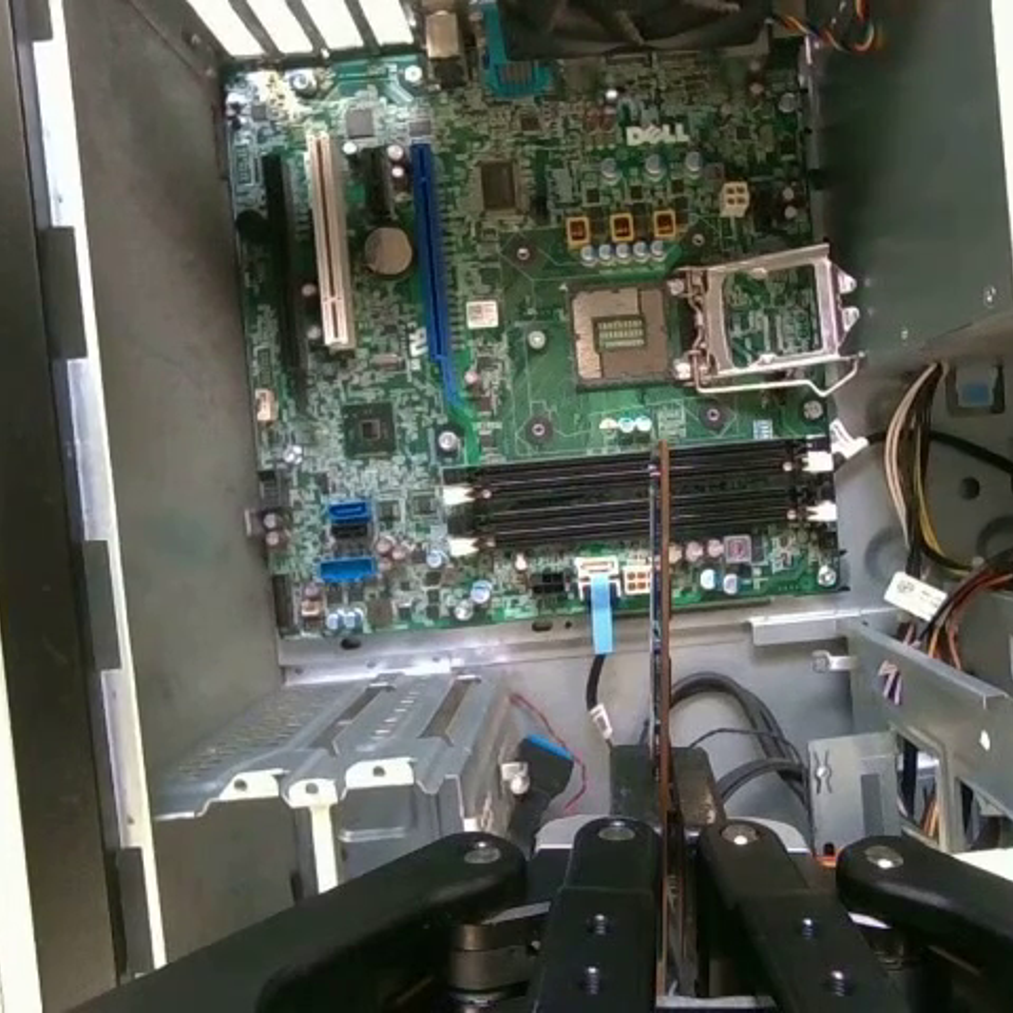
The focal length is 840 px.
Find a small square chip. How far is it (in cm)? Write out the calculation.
Location: (368, 423)
Edge pixels: (366, 404), (371, 454)
Size in the image = √((371 - 366)² + (454 - 404)²) = 50 px
Real size ≈ 2.1 cm
Distance = focal length × real size / size in the image = 840 × 2.1 / 50 = 35.3 cm
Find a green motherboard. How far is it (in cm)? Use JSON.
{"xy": [564, 184], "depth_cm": 35.2}
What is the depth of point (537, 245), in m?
0.353
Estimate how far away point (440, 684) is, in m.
0.328
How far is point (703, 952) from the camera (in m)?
0.111
